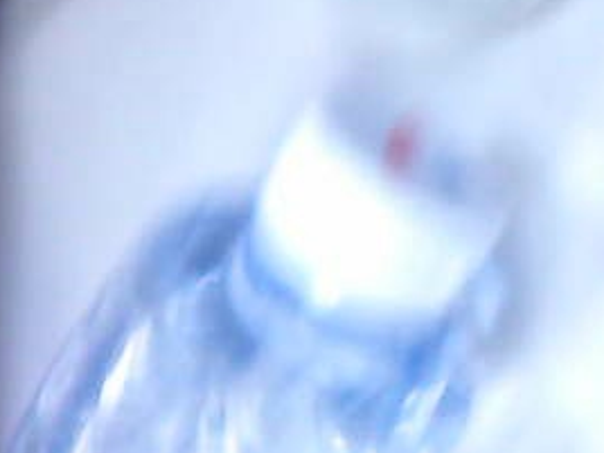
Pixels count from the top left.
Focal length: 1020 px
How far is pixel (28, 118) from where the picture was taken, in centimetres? 25.6 centimetres
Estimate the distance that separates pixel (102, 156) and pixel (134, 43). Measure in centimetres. 2.7 centimetres
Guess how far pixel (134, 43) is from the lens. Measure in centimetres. 22.9 centimetres
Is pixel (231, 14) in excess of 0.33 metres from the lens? no
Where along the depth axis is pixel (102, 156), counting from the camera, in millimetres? 238 millimetres
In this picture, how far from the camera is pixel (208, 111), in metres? 0.214 metres
